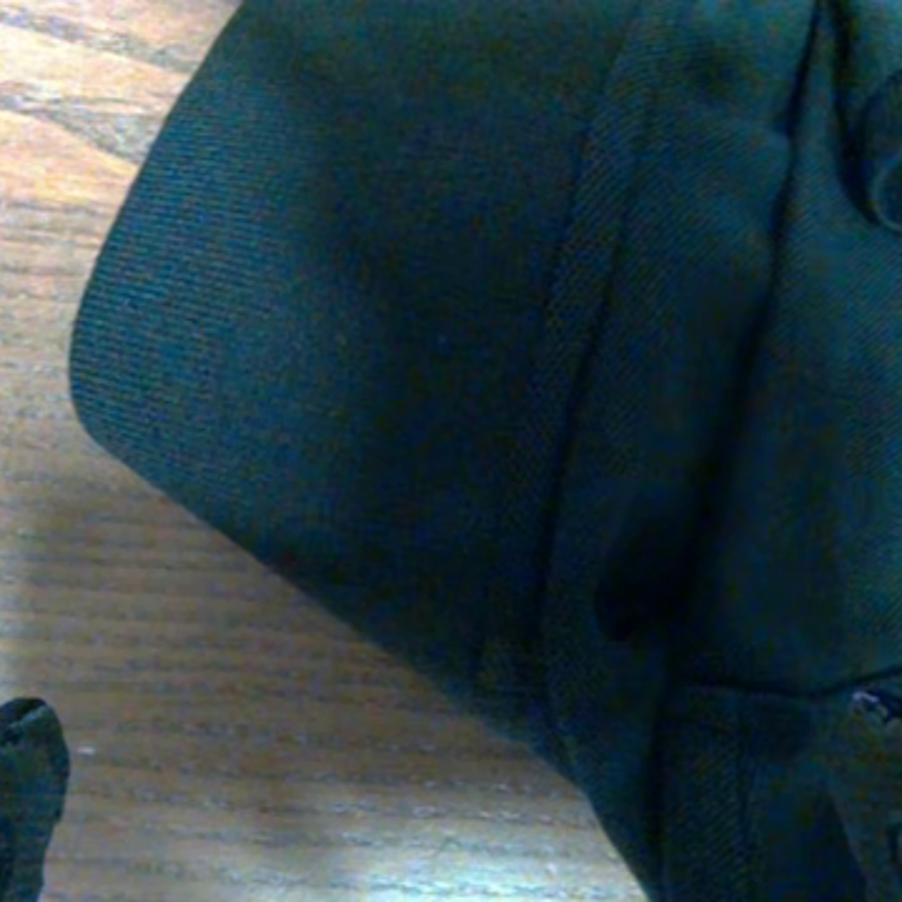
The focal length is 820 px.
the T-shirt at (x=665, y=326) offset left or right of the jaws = right 3.0cm
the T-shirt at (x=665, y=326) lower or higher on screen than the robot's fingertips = higher
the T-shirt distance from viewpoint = 11.1cm
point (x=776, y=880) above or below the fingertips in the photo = below
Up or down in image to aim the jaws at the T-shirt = up
